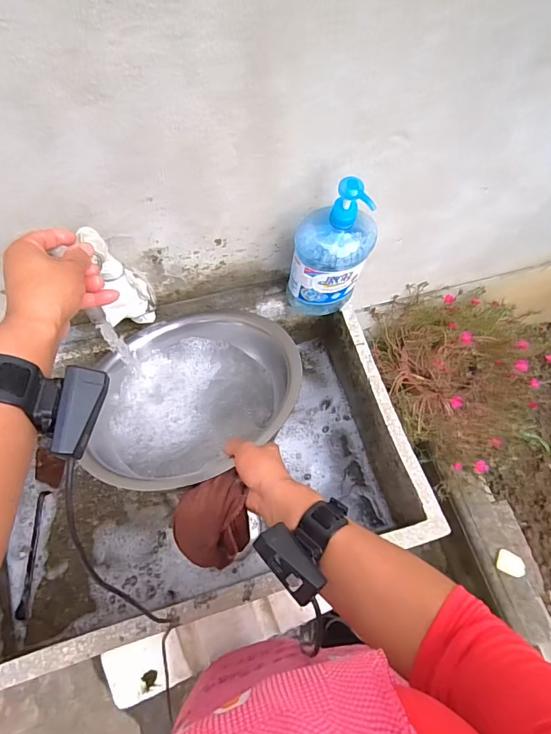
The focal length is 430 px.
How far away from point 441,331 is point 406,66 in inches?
26.95

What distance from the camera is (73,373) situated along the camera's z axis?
1.125 ft

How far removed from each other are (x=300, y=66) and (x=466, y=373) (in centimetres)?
79.5

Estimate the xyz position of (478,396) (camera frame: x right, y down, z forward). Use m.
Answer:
(0.482, 0.071, 1.029)

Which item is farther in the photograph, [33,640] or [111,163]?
[33,640]

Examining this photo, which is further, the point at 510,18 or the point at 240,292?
the point at 240,292

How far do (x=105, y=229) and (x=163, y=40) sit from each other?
254mm

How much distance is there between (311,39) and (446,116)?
227mm

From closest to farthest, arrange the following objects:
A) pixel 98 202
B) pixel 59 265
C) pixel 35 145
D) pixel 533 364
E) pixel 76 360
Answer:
pixel 59 265, pixel 35 145, pixel 98 202, pixel 76 360, pixel 533 364

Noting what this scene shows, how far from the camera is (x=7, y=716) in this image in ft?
3.751

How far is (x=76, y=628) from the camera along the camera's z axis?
2.471ft

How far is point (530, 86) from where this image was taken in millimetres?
556

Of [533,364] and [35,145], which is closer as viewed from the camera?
[35,145]

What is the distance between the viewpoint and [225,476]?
51.1cm

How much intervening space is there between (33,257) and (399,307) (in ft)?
2.786

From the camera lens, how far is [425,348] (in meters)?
1.086

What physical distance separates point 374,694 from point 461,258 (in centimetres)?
85.8

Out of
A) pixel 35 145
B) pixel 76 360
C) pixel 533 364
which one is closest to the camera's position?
pixel 35 145

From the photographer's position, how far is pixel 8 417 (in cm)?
30.1

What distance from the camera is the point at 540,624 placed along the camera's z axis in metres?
1.010

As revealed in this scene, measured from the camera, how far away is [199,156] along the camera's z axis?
0.530m

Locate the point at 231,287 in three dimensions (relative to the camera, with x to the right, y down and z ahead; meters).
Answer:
(-0.081, -0.146, 0.789)

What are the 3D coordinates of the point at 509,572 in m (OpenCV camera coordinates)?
(0.556, 0.488, 1.030)
